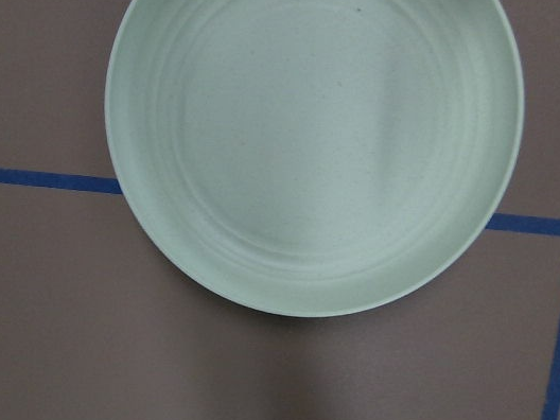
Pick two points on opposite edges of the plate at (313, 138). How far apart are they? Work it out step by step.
Actual size ≈ 22.8 cm
Edges: (110, 150), (517, 150)
Size in the image = 517 − 110 = 407 px
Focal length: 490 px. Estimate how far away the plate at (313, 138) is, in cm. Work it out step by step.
Distance = focal length × actual size / size in the image = 490 × 22.8 / 407 = 27.4 cm
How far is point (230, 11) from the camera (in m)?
0.29
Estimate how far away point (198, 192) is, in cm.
30.7
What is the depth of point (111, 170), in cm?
32.1
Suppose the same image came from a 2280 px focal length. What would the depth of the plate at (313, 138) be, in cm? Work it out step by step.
Distance = focal length × actual size / size in the image = 2280 × 22.8 / 407 = 127.7 cm
